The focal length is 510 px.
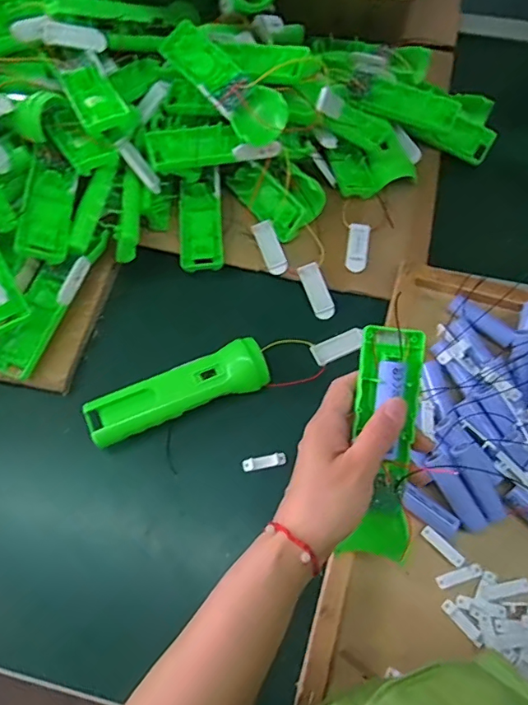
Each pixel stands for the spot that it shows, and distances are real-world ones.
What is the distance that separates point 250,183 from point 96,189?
0.157 m

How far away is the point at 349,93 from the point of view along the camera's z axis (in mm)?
575

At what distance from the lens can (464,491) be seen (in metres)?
0.421

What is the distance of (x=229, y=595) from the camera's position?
0.307 meters

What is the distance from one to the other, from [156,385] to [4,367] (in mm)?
144

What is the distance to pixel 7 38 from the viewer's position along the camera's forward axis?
52.7 centimetres

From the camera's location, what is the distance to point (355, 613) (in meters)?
0.403

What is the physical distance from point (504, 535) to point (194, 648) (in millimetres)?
290

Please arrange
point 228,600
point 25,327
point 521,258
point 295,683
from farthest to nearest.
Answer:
point 521,258, point 25,327, point 295,683, point 228,600

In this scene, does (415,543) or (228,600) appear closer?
(228,600)

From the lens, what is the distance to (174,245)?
53.6 cm

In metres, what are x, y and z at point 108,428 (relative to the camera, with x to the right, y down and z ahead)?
(-0.136, 0.067, 0.448)

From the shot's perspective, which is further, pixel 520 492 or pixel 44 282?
pixel 44 282

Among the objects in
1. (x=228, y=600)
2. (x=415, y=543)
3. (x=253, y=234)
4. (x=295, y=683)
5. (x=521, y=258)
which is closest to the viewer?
(x=228, y=600)

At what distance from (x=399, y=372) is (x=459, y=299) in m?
0.198

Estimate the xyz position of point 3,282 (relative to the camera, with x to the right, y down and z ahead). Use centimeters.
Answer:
(-23.5, -6.4, 46.2)

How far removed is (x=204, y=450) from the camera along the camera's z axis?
510 millimetres

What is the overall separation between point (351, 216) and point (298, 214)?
0.065 meters

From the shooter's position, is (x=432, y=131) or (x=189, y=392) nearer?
(x=189, y=392)

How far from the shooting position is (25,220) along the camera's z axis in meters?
0.469

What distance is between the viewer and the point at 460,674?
30.5 centimetres

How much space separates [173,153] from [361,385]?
0.970 feet

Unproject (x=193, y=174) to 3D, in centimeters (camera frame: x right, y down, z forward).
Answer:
(-7.1, -17.9, 51.3)
